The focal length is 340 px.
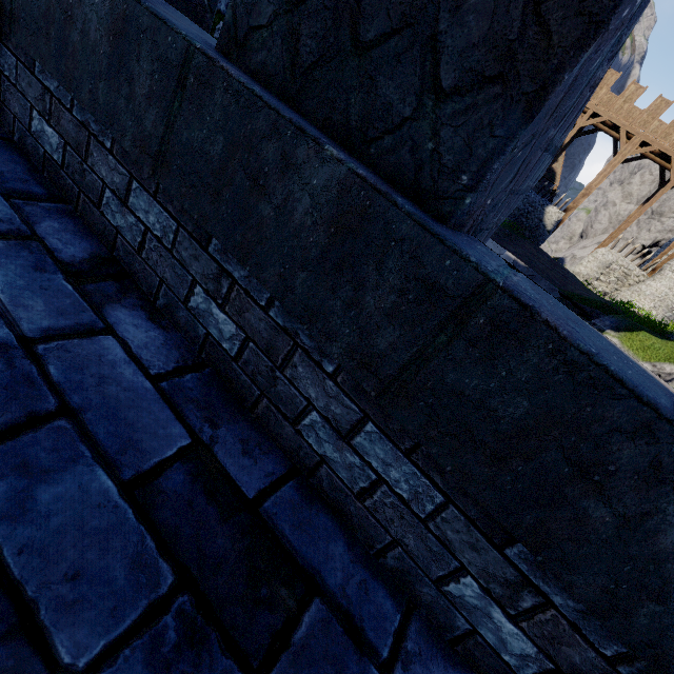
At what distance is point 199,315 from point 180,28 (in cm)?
109

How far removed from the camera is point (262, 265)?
1.27m

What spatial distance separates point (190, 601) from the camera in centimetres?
91

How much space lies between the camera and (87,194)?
175cm

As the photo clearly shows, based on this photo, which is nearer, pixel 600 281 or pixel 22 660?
pixel 22 660

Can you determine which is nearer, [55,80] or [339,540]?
[339,540]

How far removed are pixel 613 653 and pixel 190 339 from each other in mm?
1821

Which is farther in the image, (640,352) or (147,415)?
(640,352)

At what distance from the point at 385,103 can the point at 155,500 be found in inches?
60.5

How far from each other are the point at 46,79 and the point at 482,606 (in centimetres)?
302

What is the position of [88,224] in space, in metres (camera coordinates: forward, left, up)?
(1.81, 1.33, 0.60)

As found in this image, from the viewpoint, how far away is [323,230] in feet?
3.63

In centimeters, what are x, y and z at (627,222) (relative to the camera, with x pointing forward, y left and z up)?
(2653, -2284, 900)

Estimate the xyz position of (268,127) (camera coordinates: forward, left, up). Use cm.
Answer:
(113, 23, 70)

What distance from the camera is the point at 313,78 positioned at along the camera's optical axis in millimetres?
1306

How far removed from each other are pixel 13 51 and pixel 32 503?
240 centimetres

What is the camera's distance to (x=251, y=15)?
1.38 metres

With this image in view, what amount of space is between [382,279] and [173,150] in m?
1.05

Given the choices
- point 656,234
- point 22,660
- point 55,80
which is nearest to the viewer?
point 22,660

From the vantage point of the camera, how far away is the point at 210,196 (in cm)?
132

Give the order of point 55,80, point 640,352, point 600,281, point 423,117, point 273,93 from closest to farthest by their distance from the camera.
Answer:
point 423,117 → point 273,93 → point 55,80 → point 640,352 → point 600,281

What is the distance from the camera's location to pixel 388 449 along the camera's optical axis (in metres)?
1.17

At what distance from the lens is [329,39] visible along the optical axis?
1.25 meters
